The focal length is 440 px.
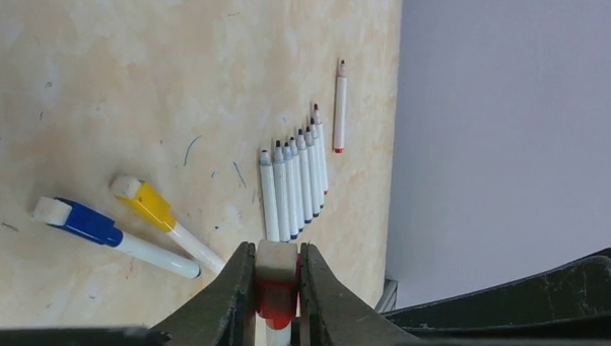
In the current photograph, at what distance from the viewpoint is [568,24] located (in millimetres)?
558

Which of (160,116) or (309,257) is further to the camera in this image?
(160,116)

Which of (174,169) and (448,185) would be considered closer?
(174,169)

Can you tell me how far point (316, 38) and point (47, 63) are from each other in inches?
9.38

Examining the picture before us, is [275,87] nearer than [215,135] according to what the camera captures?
No

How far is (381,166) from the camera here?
1.925 feet

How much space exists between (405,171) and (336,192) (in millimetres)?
282

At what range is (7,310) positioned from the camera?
0.520 ft

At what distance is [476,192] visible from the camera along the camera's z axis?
26.35 inches

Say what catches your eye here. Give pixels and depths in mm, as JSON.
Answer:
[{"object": "red cap", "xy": [277, 297], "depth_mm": 131}]

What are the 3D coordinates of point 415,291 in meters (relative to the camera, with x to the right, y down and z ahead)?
(0.192, 0.209, 0.772)

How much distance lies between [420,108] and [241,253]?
584 mm

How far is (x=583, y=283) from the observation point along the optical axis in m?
0.148

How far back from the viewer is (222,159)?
27.2 centimetres

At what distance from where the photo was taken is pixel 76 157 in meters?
0.178

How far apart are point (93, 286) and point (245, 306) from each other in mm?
140

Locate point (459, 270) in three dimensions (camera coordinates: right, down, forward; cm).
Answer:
(24.9, 15.9, 72.2)

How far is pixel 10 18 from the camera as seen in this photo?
0.148 meters
